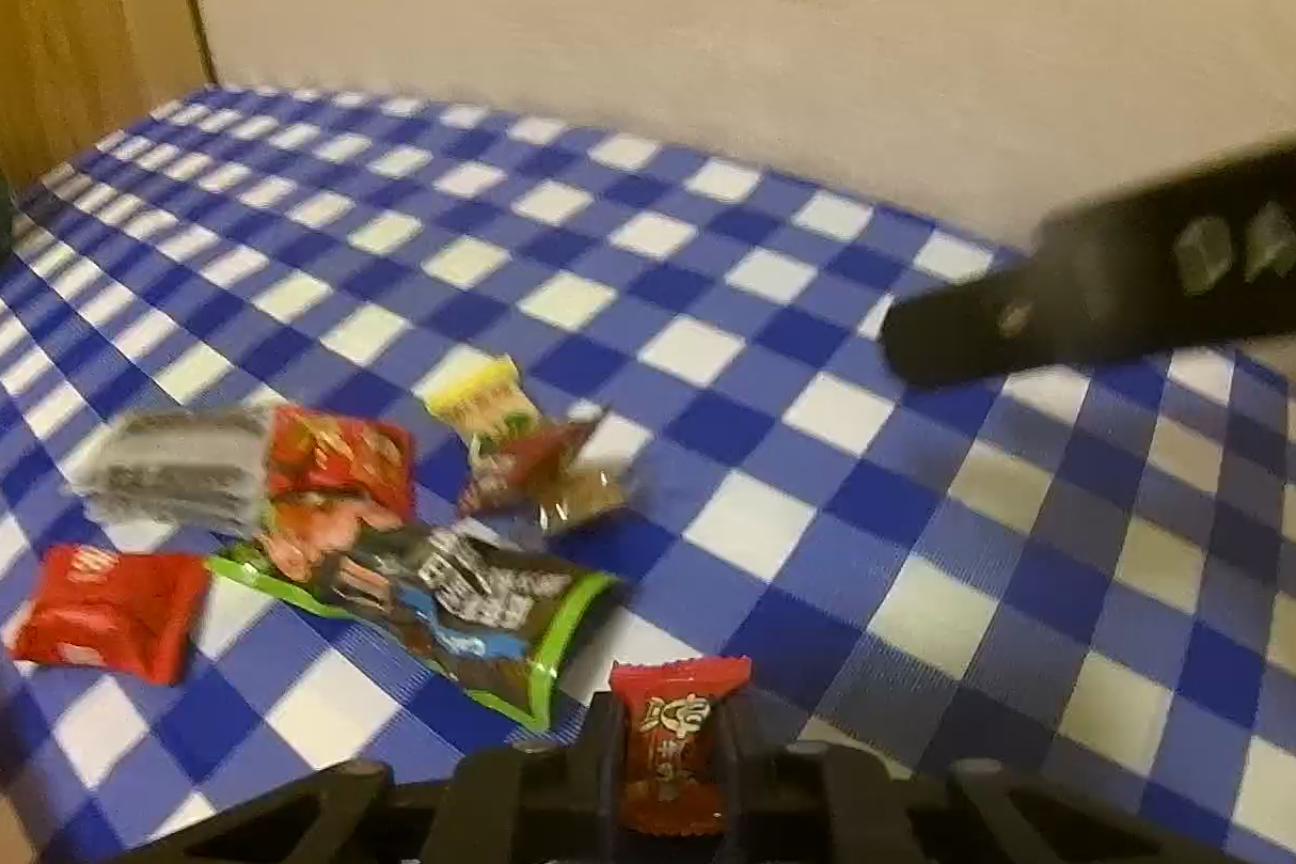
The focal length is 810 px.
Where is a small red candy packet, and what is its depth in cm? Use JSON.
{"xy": [676, 745], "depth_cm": 14.3}
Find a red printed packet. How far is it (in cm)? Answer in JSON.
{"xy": [340, 468], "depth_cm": 20.7}
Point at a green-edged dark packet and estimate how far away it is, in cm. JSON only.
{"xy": [441, 596], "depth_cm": 18.1}
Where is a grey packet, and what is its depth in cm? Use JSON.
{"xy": [174, 473], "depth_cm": 20.9}
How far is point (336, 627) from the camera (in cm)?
19.6
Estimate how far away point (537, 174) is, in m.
0.345
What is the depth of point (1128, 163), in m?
0.253
